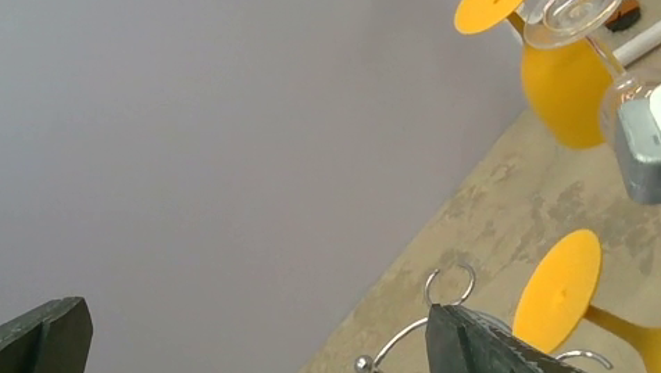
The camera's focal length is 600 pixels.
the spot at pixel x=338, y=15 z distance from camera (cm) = 79.2
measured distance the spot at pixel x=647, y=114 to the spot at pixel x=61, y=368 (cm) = 22.1
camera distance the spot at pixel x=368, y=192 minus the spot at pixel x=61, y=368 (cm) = 75.8
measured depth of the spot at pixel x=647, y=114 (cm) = 23.6
